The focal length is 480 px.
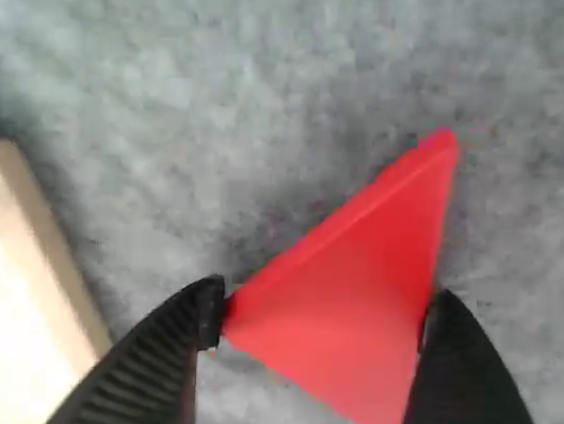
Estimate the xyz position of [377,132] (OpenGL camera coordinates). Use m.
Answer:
(0.019, 0.016, -0.097)

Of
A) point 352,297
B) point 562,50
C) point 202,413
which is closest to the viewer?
point 562,50

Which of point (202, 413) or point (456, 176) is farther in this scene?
point (202, 413)

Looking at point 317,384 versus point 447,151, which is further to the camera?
point 317,384

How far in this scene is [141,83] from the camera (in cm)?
9.5

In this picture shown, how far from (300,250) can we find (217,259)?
25 mm

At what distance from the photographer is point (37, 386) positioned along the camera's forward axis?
15.2cm

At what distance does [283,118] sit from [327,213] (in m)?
0.025

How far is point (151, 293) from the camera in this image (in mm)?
128

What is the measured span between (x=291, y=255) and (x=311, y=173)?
0.019 meters

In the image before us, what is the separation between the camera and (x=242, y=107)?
0.096m

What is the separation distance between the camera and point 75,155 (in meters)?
0.105

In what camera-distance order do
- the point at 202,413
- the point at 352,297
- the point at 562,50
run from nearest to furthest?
the point at 562,50 < the point at 352,297 < the point at 202,413

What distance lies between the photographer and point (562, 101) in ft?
0.296

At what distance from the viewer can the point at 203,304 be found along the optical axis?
0.355 ft

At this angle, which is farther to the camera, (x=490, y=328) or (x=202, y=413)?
(x=202, y=413)

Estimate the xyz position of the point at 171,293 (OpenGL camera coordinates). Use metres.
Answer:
(-0.030, -0.022, -0.128)

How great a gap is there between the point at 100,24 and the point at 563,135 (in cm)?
9.0

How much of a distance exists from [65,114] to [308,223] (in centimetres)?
5.7

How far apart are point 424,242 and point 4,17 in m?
0.091

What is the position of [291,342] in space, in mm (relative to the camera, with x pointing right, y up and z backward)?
(2, -32, -117)

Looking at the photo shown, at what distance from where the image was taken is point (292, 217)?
110 millimetres

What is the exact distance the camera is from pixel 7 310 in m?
0.134
